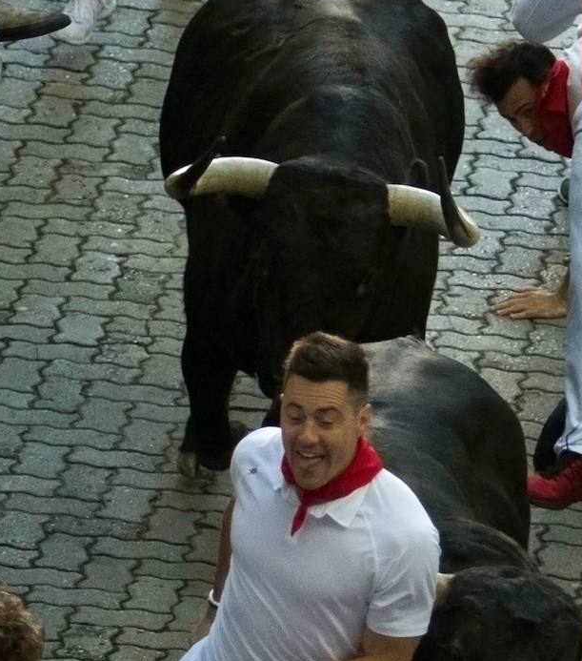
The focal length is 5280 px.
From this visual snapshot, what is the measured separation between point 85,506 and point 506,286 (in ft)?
12.2

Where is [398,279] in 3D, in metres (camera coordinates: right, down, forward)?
(0.39, -0.18, 19.18)

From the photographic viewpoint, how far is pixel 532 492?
19.7 metres

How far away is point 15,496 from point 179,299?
2.83m

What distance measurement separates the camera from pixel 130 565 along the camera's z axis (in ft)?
61.3

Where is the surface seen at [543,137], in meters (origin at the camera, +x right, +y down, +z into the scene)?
(0.99, -0.76, 20.77)

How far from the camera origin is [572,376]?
64.4 ft

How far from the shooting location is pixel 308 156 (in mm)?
19131

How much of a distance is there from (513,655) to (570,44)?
12.4 meters

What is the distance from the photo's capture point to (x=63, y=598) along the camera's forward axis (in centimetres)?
1819

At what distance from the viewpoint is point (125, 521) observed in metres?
19.2

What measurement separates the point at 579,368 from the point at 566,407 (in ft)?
0.75

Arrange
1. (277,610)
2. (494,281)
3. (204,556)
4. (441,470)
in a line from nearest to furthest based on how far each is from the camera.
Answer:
(277,610)
(441,470)
(204,556)
(494,281)

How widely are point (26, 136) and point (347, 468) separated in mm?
11115

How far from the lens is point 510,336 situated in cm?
2182

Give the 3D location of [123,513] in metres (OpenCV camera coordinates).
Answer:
(-0.61, 0.67, 19.27)

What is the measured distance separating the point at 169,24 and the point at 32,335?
4.84m

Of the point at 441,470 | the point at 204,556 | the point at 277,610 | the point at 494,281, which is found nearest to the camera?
the point at 277,610

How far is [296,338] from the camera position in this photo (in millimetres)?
18305

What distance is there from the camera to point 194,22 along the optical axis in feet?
70.8

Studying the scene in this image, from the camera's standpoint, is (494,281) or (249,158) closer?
(249,158)

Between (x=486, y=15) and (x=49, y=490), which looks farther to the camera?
(x=486, y=15)

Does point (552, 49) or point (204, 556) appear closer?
point (204, 556)
